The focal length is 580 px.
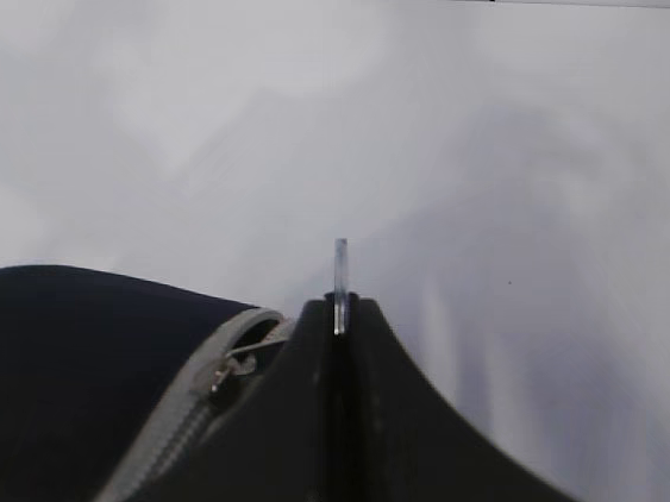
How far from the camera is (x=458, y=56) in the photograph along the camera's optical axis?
0.37 meters

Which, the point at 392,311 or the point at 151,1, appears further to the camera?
the point at 151,1

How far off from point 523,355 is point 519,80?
6.73 inches

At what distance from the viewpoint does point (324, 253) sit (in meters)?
0.34

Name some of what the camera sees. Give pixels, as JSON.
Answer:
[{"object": "slider", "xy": [240, 363]}]

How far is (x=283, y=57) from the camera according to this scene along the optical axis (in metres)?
0.39

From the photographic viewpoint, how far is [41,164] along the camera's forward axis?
1.281ft

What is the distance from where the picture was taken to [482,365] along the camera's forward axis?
1.011 ft

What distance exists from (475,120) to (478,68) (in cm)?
3.9

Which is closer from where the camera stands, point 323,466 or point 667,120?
point 323,466

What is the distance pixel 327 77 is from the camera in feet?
1.25

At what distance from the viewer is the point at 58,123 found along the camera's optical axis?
0.40m

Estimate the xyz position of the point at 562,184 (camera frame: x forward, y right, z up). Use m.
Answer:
(0.334, 0.131, 0.038)

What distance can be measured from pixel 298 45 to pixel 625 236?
0.783ft

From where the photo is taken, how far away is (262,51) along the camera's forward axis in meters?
0.40

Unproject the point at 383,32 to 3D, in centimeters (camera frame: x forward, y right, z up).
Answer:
(38.7, 3.3, 14.8)

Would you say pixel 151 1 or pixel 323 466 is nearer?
pixel 323 466

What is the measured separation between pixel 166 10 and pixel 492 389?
1.117 ft
